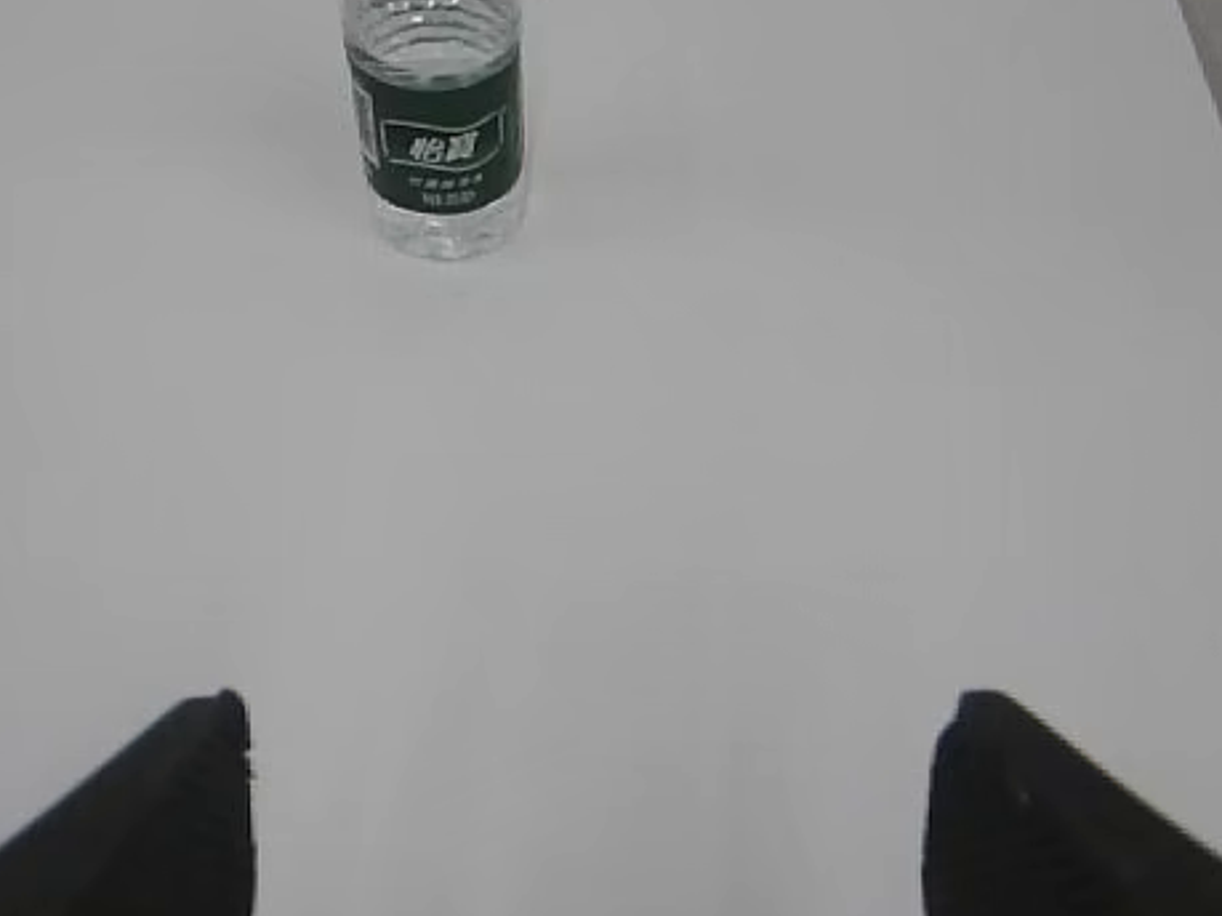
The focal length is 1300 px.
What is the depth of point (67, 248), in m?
0.476
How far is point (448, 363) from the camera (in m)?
0.456
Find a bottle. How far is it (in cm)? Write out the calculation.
Position in the image: (437, 86)
Opposite edges: (351, 69), (524, 64)
Apparent size = sqrt((524 - 351)^2 + (69 - 64)^2) = 173 px
Real size ≈ 5.7 cm
Distance = focal length * real size / apparent size = 1300 * 5.7 / 173 = 42.8 cm
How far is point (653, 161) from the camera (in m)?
0.529
